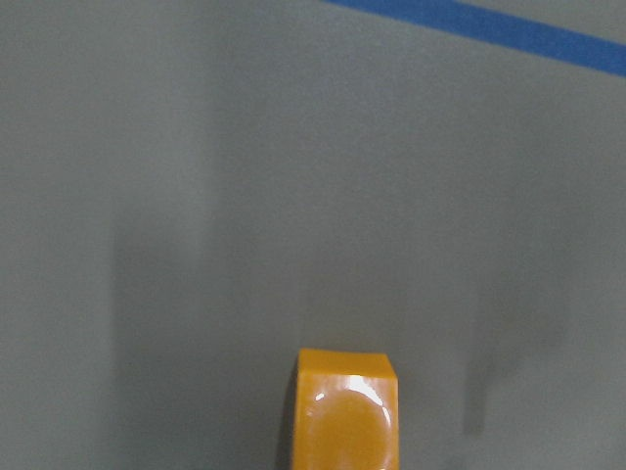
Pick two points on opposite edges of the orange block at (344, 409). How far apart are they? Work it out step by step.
True span ≈ 3.1 cm
Endpoints: (295, 409), (397, 409)
Apparent span = 397 − 295 = 102 px
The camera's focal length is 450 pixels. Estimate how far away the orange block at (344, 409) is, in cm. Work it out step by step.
Distance = focal length × true span / apparent span = 450 × 3.1 / 102 = 13.7 cm
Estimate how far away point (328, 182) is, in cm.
15.3
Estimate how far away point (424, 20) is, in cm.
14.7
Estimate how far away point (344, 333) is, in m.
0.160
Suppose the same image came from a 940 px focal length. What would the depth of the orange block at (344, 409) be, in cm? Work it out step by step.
Distance = focal length × true span / apparent span = 940 × 3.1 / 102 = 28.6 cm
